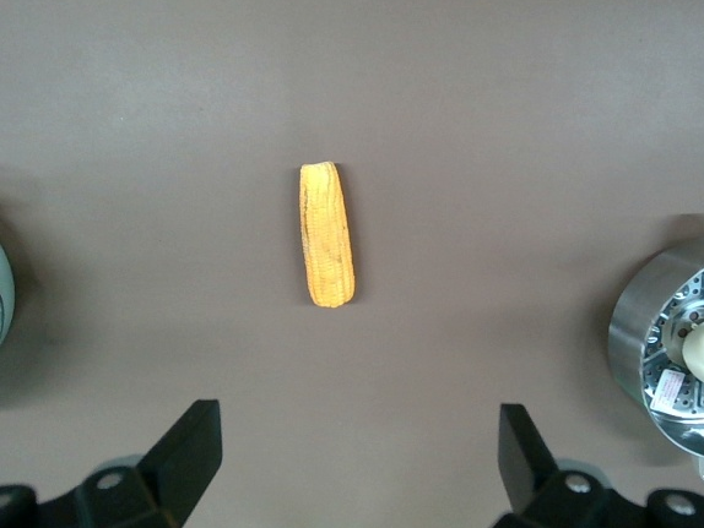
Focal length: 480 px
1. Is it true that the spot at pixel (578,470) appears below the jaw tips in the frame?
Yes.
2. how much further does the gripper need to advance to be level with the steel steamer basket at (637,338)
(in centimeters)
Roughly 31.9 centimeters ahead of the tips.
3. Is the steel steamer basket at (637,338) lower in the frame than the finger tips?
No.
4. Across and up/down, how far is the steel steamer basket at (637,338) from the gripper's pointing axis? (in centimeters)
Move 26.6 centimeters right and 7.9 centimeters down.
